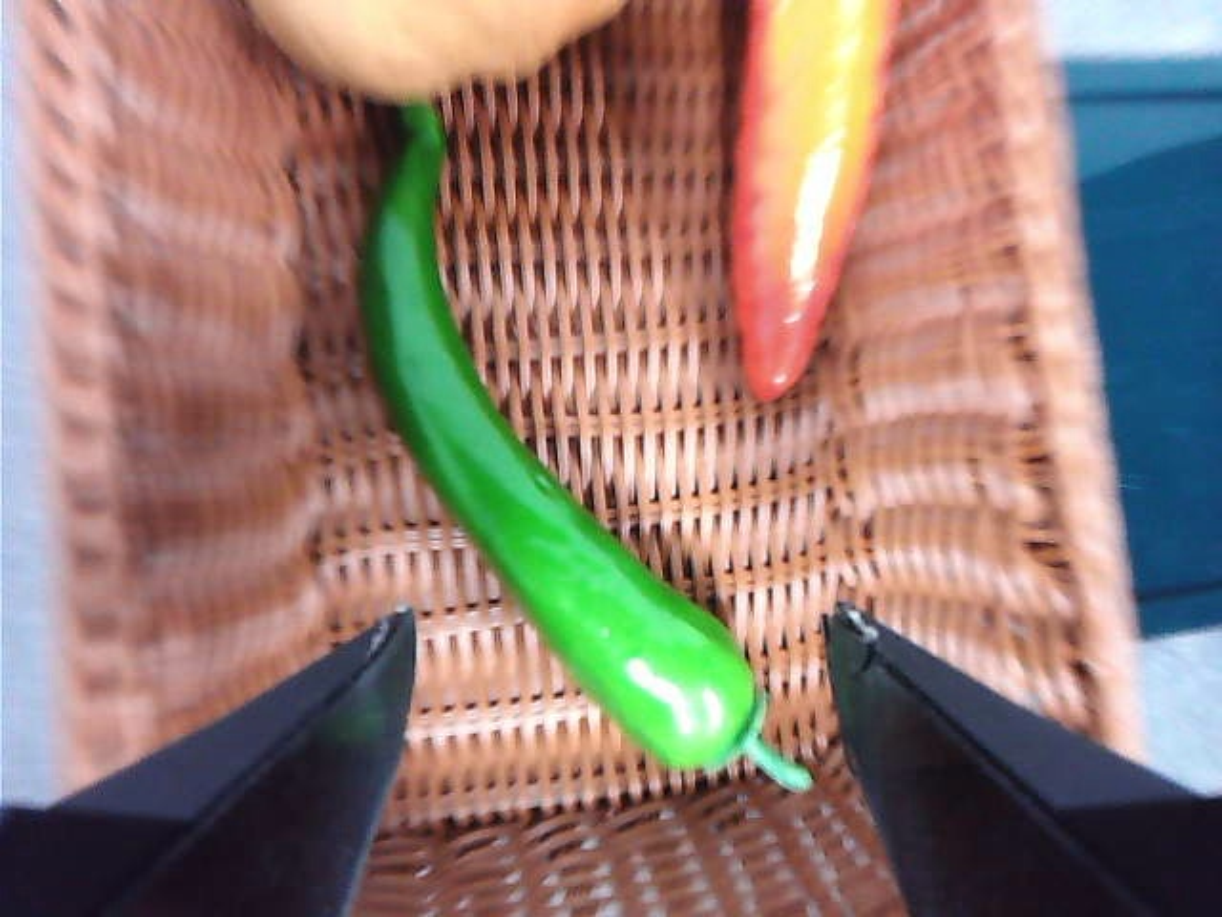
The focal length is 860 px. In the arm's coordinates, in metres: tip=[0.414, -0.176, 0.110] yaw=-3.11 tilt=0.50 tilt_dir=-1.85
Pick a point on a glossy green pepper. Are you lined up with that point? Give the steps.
Glossy green pepper: pixel (514, 516)
Spot straight below the gripper: (588, 616)
Error right in the image ≈ -0.014 m
Error up in the image ≈ 0.020 m
Image right, in the arm's axes = (cos(yaw), sin(yaw)) = (cos(-3.11), sin(-3.11)) = (-1.000, -0.032)
Image up, in the arm's axes = (-sin(yaw), cos(yaw)) = (0.032, -1.000)
Move = error right × image right + error up × image up = -0.014 × (-1.000, -0.032) + 0.020 × (0.032, -1.000) = (0.015, -0.020) m
Goal = tip + move = (0.414, -0.176) + (0.015, -0.020) = (0.429, -0.196) m
Distance to move = √(0.015² + (-0.020)²) = 0.025 m
Lined up (within 0.02 m)? 0.025 ≥ 0.02, so no
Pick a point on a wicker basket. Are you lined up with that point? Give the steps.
Wicker basket: pixel (917, 478)
Spot straight below the gripper: (588, 616)
Error right in the image ≈ 0.086 m
Error up in the image ≈ 0.031 m
Image right, in the arm's axes = (cos(yaw), sin(yaw)) = (cos(-3.11), sin(-3.11)) = (-1.000, -0.032)
Image up, in the arm's axes = (-sin(yaw), cos(yaw)) = (0.032, -1.000)
Move = error right × image right + error up × image up = 0.086 × (-1.000, -0.032) + 0.031 × (0.032, -1.000) = (-0.085, -0.034) m
Goal = tip + move = (0.414, -0.176) + (-0.085, -0.034) = (0.329, -0.210) m
Distance to move = √((-0.085)² + (-0.034)²) = 0.092 m
Lined up (within 0.02 m)? 0.092 ≥ 0.02, so no
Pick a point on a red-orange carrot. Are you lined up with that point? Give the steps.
Red-orange carrot: pixel (802, 174)
Spot straight below the gripper: (588, 616)
Error right in the image ≈ 0.053 m
Error up in the image ≈ 0.102 m
Image right, in the arm's axes = (cos(yaw), sin(yaw)) = (cos(-3.11), sin(-3.11)) = (-1.000, -0.032)
Image up, in the arm's axes = (-sin(yaw), cos(yaw)) = (0.032, -1.000)
Move = error right × image right + error up × image up = 0.053 × (-1.000, -0.032) + 0.102 × (0.032, -1.000) = (-0.050, -0.104) m
Goal = tip + move = (0.414, -0.176) + (-0.050, -0.104) = (0.364, -0.280) m
Distance to move = √((-0.050)² + (-0.104)²) = 0.115 m
Lined up (within 0.02 m)? 0.115 ≥ 0.02, so no
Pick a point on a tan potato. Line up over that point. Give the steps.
Tan potato: pixel (419, 29)
Spot straight below the gripper: (588, 616)
Error right in the image ≈ -0.036 m
Error up in the image ≈ 0.122 m
Image right, in the arm's axes = (cos(yaw), sin(yaw)) = (cos(-3.11), sin(-3.11)) = (-1.000, -0.032)
Image up, in the arm's axes = (-sin(yaw), cos(yaw)) = (0.032, -1.000)
Move = error right × image right + error up × image up = -0.036 × (-1.000, -0.032) + 0.122 × (0.032, -1.000) = (0.040, -0.121) m
Goal = tip + move = (0.414, -0.176) + (0.040, -0.121) = (0.454, -0.297) m
Distance to move = √(0.040² + (-0.121)²) = 0.127 m
Already lined up (within 0.02 m)? 0.127 ≥ 0.02, so no
